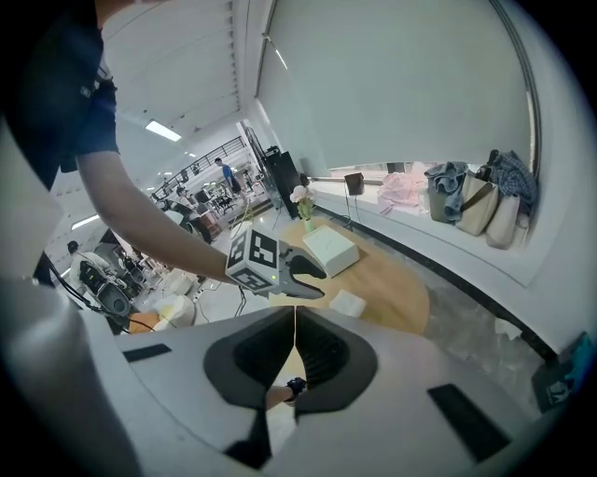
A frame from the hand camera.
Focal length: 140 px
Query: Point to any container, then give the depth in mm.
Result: column 347, row 303, 374 millimeters
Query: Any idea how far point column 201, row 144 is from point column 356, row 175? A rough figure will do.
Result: roughly 4375 millimeters
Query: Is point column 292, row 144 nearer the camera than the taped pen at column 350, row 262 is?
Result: no taped pen in this image
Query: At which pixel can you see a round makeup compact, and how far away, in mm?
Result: not in view
